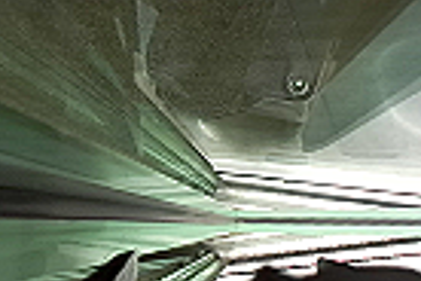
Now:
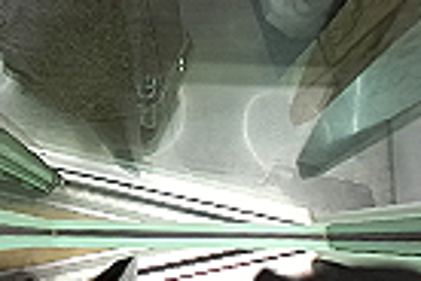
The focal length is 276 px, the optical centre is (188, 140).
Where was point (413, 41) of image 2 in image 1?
out of view
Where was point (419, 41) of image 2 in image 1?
out of view
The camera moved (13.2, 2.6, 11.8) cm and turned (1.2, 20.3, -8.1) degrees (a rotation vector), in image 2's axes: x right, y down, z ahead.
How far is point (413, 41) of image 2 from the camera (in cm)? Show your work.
Same point in image 1: out of view, so can't triangulate
Estimated depth ≈ 17.7 cm
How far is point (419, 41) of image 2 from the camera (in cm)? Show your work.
Same point in image 1: out of view, so can't triangulate
Estimated depth ≈ 17.6 cm
